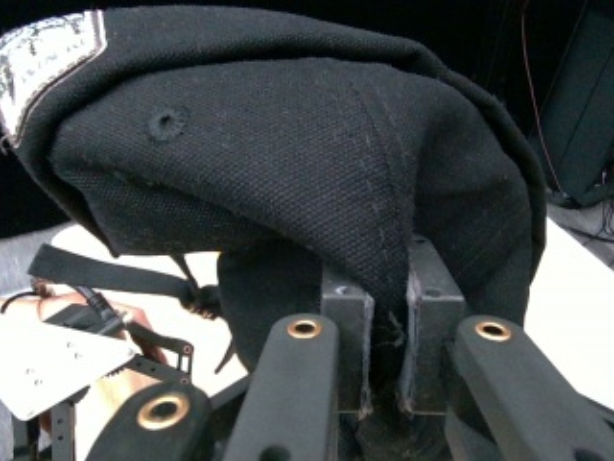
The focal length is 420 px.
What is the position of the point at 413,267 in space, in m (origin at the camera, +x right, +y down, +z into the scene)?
(0.023, 0.008, 0.087)

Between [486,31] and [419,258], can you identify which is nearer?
[419,258]

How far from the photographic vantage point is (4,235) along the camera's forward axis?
1.253m

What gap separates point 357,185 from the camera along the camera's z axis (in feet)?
0.253

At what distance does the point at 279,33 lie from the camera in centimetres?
8.9

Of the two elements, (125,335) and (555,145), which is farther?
(555,145)

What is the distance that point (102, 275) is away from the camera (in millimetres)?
269

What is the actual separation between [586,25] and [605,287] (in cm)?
108.6

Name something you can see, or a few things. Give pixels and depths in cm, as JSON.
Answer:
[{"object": "cap", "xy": [292, 145], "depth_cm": 7.8}]

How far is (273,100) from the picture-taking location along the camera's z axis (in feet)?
0.266

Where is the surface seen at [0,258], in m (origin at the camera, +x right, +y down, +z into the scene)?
(-1.010, 0.092, 1.427)

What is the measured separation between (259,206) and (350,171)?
0.058ft

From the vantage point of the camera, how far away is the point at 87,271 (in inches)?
10.63

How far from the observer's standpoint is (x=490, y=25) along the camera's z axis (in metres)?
1.313

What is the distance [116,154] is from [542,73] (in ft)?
5.195

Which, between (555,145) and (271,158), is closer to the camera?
(271,158)

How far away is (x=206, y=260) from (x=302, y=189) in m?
0.468

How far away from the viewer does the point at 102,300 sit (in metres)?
0.288
